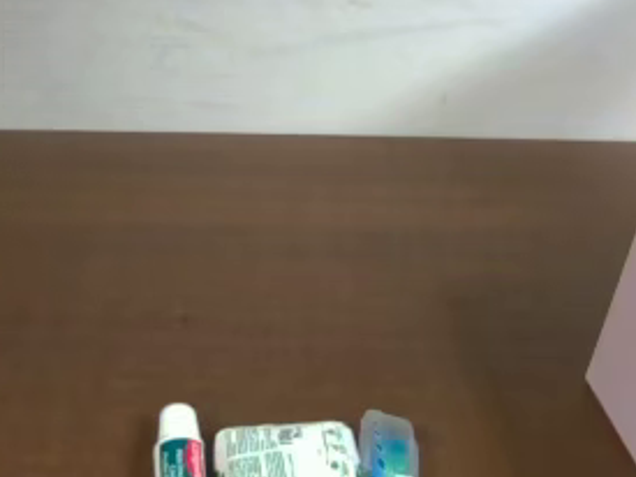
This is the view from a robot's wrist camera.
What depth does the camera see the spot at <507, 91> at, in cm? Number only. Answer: 62.5
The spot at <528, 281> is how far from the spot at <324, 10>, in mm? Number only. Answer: 259
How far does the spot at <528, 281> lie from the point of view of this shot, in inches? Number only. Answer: 18.2
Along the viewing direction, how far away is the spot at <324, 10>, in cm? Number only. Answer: 58.0
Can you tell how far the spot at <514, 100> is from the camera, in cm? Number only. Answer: 63.0
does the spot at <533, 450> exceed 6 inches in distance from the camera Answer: Yes.
